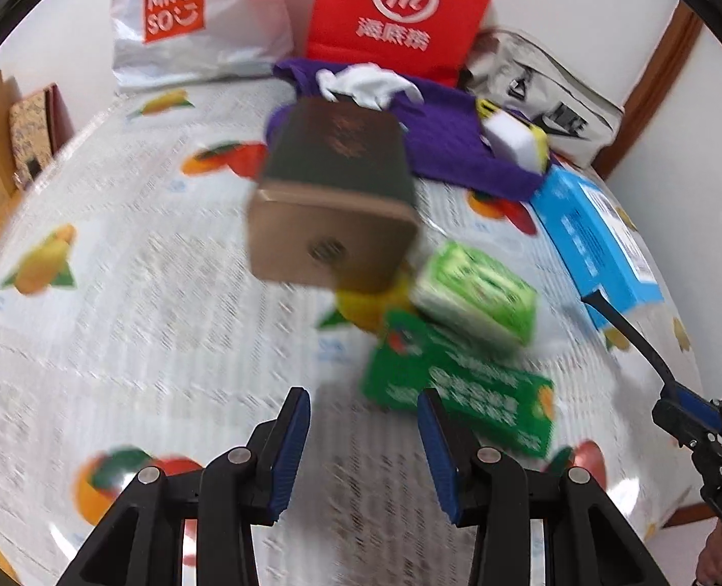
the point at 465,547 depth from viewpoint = 0.111 meters
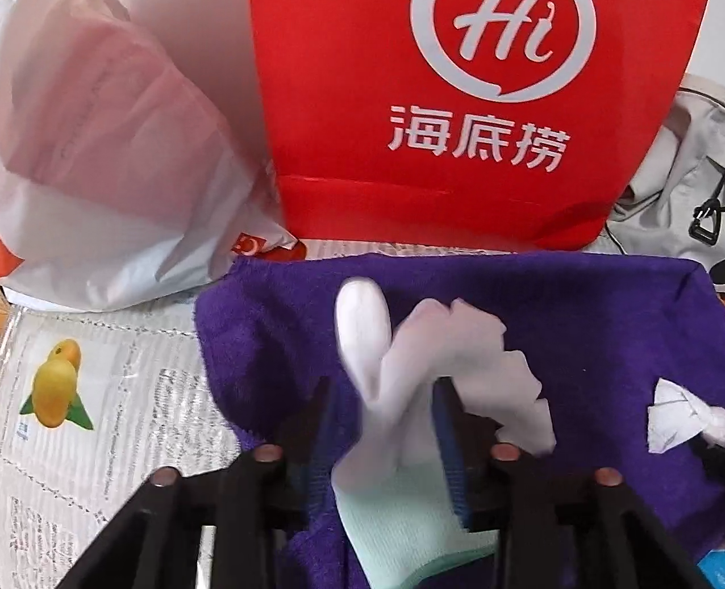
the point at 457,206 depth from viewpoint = 0.195 meters
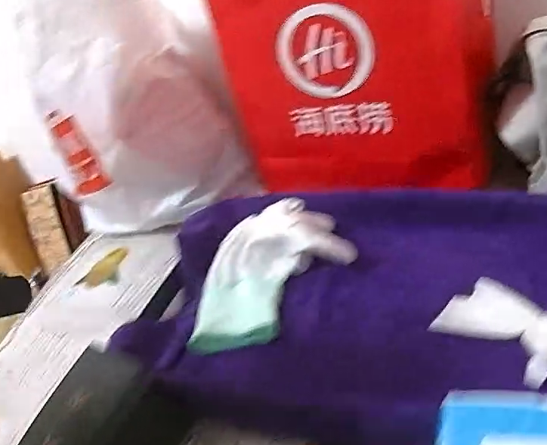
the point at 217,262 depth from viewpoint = 0.384 meters
